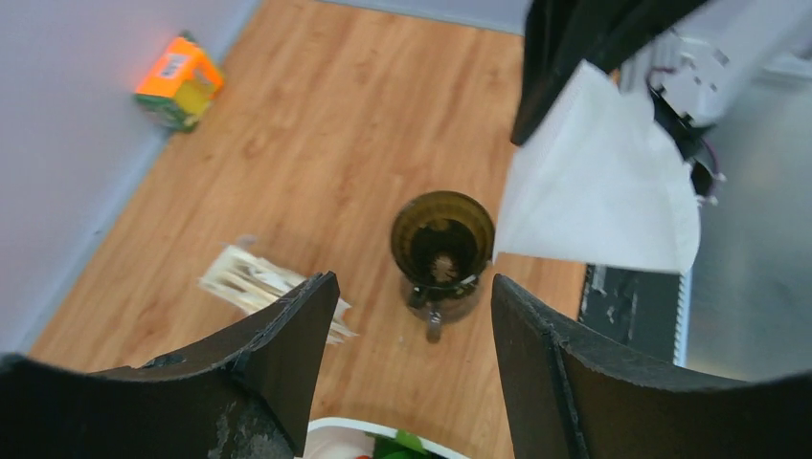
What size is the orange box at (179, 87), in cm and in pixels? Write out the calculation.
Physical size ≈ 13.6 cm
Edges: (157, 118), (206, 53)
Size in the image = √((206 − 157)² + (118 − 53)²) = 81 px
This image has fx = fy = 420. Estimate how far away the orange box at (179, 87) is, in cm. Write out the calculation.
Distance = focal length × physical size ÷ size in the image = 420 × 13.6 ÷ 81 = 70.5 cm
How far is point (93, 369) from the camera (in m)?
0.556
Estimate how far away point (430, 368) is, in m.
0.527
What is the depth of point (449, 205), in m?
0.440
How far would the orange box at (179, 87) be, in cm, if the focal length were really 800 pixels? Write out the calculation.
Distance = focal length × physical size ÷ size in the image = 800 × 13.6 ÷ 81 = 134.3 cm
